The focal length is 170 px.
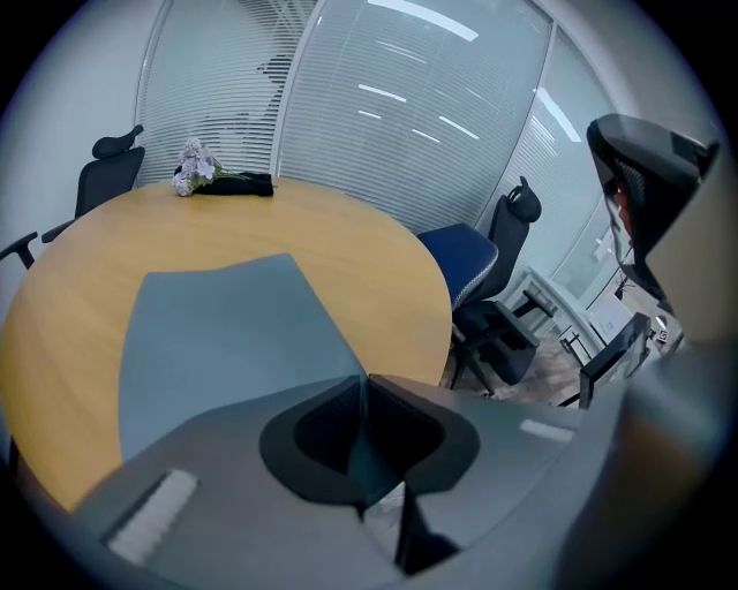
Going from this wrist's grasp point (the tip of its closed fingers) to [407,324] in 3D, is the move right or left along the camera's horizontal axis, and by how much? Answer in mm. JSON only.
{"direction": "right", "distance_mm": 42}

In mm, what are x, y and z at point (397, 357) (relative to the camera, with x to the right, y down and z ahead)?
(31, 62, 151)

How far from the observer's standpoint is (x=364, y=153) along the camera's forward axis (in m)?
0.656

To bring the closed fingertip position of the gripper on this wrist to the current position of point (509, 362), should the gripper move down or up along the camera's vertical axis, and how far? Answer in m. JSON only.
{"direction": "down", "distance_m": 0.280}

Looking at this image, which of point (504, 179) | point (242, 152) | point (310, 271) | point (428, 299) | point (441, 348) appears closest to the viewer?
point (441, 348)

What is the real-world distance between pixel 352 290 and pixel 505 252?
936mm

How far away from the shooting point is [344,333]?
0.154m

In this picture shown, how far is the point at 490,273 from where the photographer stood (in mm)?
756

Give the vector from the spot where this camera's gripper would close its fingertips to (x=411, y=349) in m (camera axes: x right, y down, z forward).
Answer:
(0.039, 0.005, 0.052)

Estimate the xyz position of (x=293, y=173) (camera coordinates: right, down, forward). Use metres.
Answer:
(-0.325, -0.549, 0.692)

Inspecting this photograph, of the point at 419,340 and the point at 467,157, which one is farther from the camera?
the point at 467,157

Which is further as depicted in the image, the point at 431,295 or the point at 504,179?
the point at 504,179

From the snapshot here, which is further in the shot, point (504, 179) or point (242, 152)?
point (504, 179)

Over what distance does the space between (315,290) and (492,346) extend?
2.948 ft

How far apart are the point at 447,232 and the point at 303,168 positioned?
716mm

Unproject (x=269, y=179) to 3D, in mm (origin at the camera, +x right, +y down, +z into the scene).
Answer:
(-319, -380, 491)

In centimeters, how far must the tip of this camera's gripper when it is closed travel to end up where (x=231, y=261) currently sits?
20.2

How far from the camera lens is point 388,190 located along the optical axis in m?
0.765

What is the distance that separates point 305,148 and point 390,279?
30.79 inches

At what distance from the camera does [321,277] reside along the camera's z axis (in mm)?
208

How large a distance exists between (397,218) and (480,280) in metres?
0.527

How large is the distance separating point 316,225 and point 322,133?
0.617 meters

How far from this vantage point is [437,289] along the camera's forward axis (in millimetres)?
274

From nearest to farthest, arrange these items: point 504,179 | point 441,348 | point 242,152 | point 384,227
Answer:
point 441,348 → point 384,227 → point 242,152 → point 504,179

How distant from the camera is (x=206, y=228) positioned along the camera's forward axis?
213mm

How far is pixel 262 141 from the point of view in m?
0.566

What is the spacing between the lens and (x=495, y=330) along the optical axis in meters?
0.592
